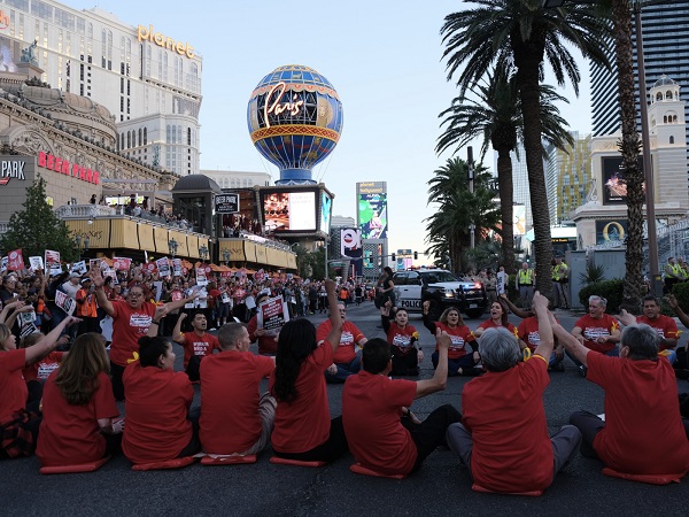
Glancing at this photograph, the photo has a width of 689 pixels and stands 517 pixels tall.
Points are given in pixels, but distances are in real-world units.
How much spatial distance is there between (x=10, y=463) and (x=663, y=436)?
5238 mm

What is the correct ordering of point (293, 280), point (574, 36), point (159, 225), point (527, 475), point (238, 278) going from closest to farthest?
point (527, 475) → point (574, 36) → point (238, 278) → point (293, 280) → point (159, 225)

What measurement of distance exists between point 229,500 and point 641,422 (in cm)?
289

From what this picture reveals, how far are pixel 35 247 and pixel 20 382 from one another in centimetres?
2723

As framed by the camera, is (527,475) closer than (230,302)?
Yes

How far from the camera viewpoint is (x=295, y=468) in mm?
5254

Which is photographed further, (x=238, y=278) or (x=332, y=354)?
(x=238, y=278)

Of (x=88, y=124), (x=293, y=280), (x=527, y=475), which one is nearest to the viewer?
(x=527, y=475)

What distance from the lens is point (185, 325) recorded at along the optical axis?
1759 centimetres

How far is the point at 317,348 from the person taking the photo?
5082 millimetres

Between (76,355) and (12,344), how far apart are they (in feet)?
4.35

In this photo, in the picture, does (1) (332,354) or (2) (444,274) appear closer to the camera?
(1) (332,354)

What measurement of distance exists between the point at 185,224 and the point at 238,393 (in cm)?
4424

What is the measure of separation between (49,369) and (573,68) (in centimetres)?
2168

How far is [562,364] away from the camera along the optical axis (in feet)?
33.3

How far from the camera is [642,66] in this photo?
19.4 meters

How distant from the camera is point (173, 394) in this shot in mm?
5180

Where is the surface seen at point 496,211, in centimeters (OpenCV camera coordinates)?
(1183, -362, 5078)

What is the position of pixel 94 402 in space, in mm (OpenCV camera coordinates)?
(-1981, 1143, 5180)

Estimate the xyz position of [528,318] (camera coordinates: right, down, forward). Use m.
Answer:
(2.64, 0.86, 9.35)

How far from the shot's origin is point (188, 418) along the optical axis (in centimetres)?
569

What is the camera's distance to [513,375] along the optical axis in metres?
4.36

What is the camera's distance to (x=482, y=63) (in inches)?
949
